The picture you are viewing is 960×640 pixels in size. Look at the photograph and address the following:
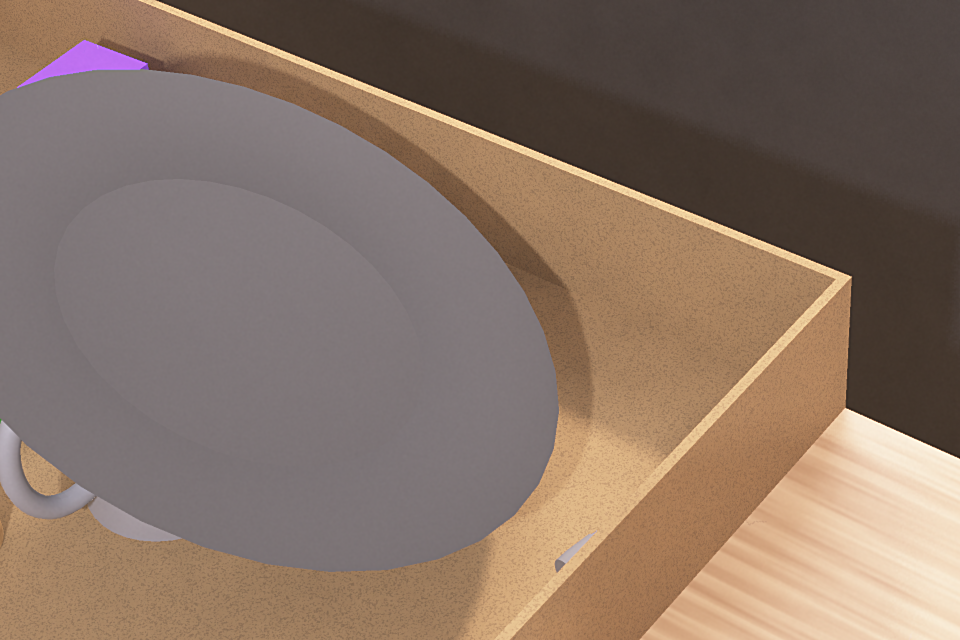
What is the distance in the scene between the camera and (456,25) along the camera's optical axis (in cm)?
142.4

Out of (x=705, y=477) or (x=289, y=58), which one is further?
(x=289, y=58)

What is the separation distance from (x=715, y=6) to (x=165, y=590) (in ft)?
1.939

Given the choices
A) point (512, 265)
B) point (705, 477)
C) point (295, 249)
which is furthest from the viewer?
point (512, 265)

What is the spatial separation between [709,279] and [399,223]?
13.8cm

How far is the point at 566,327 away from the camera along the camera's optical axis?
930 millimetres

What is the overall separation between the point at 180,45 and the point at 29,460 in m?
0.255

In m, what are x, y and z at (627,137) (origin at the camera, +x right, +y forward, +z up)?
(0.101, 1.375, 0.125)

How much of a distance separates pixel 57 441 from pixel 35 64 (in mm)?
487

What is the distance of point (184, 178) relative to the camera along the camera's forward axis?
843 millimetres

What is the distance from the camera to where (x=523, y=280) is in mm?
958

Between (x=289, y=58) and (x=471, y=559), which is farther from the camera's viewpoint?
(x=289, y=58)

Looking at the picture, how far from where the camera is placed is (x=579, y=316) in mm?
935

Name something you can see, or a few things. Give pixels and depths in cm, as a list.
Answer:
- plate [259, 326]: 79.9 cm

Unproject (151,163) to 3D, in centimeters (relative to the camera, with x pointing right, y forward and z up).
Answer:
(-13.6, 83.7, 6.5)

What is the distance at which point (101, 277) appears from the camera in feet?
2.556

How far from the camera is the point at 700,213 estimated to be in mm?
1372

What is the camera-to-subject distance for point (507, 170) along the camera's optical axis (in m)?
0.927
